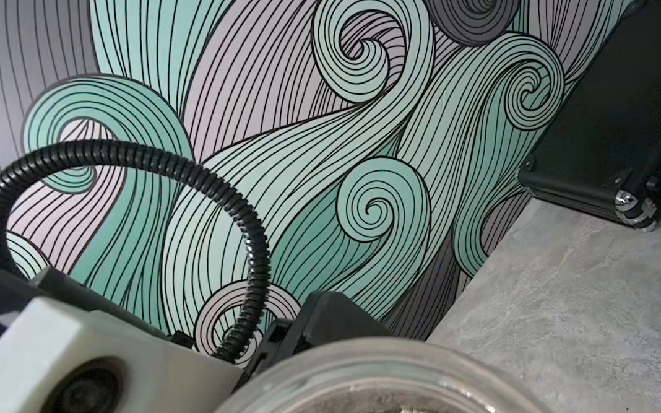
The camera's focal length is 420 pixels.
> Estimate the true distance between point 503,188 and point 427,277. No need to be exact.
roughly 19cm
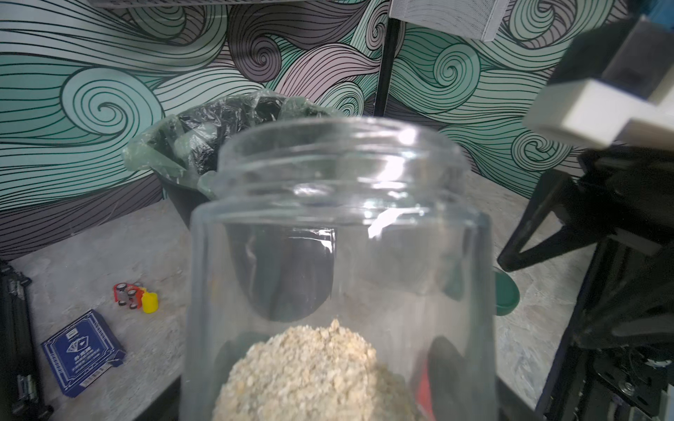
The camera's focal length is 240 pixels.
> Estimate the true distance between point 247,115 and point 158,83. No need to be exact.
roughly 30cm
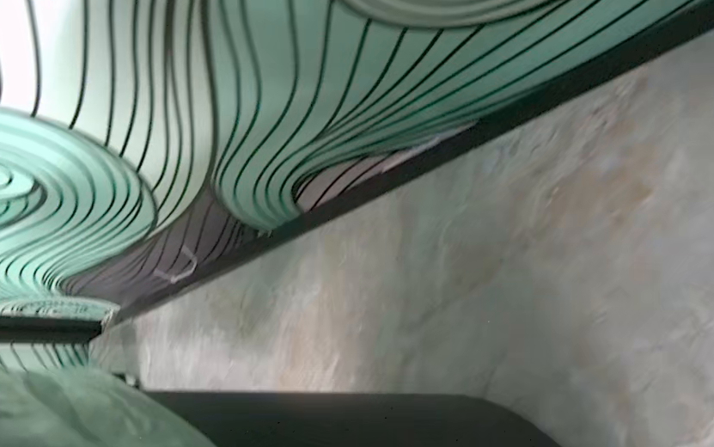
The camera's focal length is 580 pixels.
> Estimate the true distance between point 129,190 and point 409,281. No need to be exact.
roughly 21cm
